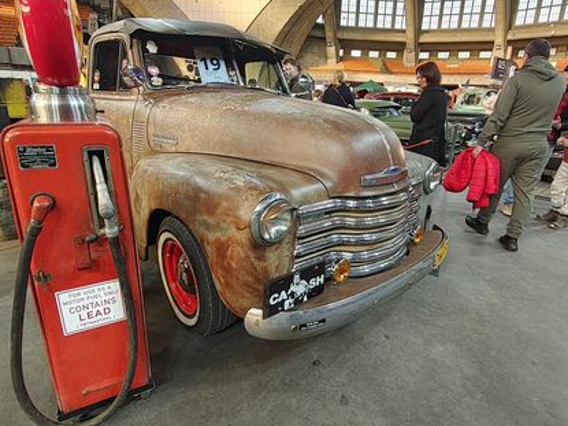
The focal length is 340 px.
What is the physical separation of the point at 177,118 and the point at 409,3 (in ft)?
89.4

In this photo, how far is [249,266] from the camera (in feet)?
5.07

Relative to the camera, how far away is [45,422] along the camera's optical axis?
1.44 m

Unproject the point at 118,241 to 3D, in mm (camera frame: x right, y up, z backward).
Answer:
(-616, -104, -1309)

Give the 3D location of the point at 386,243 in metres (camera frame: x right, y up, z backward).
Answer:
(0.58, -0.17, -1.93)

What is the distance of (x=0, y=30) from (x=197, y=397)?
25.2 metres

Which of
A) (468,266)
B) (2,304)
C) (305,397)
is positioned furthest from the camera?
(468,266)

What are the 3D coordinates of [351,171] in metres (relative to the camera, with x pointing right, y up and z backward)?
(0.36, 0.22, -1.80)

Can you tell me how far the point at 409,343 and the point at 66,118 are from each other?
7.13 feet

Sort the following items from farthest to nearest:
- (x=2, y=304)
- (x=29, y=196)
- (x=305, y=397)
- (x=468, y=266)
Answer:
1. (x=468, y=266)
2. (x=2, y=304)
3. (x=305, y=397)
4. (x=29, y=196)

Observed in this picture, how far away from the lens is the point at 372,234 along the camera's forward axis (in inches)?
73.0

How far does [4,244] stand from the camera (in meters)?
3.50

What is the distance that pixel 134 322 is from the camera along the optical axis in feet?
4.74

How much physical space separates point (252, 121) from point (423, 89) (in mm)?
2671

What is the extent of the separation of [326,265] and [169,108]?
1.51 meters

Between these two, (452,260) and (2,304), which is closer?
(2,304)

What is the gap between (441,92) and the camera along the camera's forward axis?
3.69 m

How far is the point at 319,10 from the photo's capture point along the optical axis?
1585 cm

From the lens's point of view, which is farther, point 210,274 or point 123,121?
point 123,121

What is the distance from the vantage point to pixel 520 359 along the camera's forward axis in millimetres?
2063

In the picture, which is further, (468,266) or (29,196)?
(468,266)

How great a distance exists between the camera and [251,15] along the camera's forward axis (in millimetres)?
13614

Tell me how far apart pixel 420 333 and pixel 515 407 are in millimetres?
622
